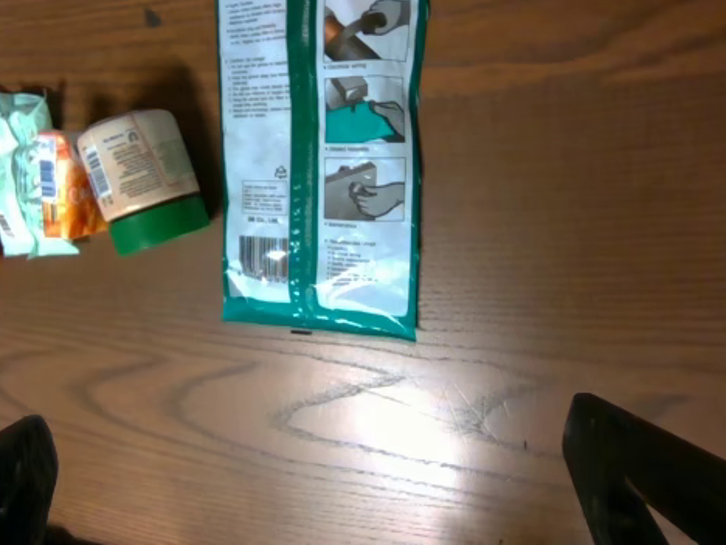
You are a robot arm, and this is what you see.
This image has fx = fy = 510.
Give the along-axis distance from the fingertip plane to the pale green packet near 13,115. 0.317 meters
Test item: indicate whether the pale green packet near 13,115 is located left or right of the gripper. Left
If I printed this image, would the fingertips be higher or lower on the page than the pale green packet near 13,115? Lower
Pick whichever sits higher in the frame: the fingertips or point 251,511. The fingertips
